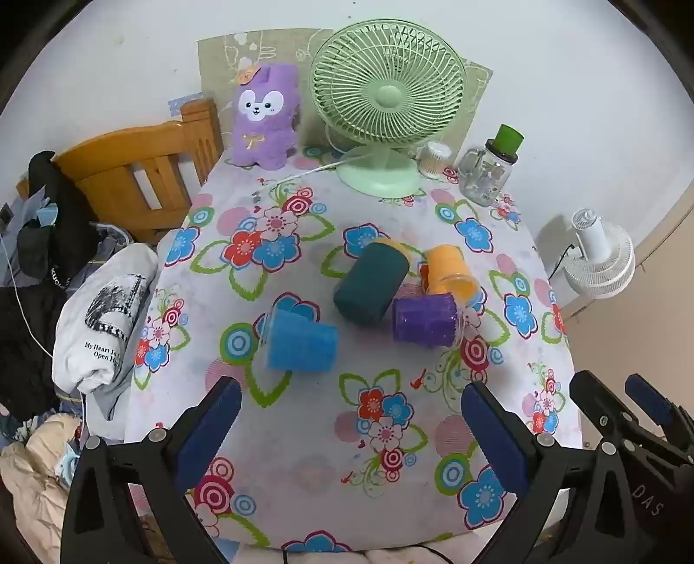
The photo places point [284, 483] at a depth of 24 centimeters.
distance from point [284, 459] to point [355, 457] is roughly 8 centimeters
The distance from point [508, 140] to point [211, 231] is 56 centimeters.
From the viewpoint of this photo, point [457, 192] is 52 centimeters away.
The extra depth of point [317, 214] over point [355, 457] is 16 centimeters.
